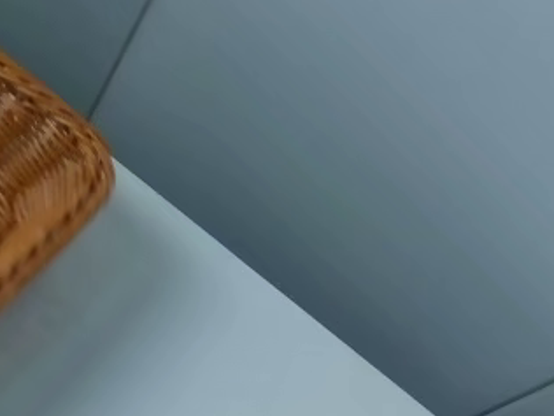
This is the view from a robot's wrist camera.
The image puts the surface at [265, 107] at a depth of 755 millimeters.
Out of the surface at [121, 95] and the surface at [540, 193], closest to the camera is the surface at [540, 193].
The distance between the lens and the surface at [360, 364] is 667 millimeters.
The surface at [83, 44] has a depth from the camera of 860 millimeters.
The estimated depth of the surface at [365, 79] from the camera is 681 millimeters.
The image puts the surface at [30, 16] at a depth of 869 millimeters.
